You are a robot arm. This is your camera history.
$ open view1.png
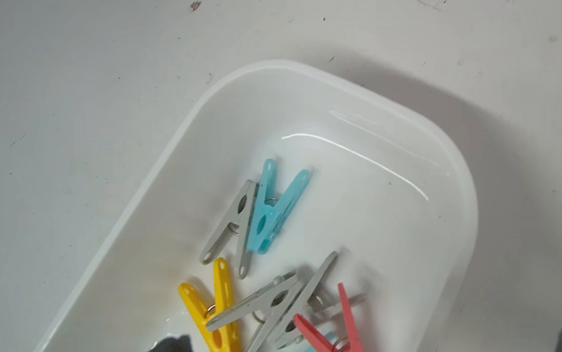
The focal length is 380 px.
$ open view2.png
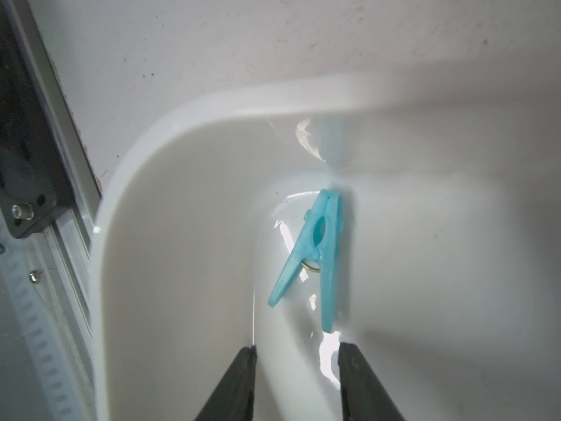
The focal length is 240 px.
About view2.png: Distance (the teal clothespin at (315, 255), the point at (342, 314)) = 28 mm
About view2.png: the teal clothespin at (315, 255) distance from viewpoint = 101 mm
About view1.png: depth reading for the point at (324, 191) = 242 mm
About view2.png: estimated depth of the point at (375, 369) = 102 mm
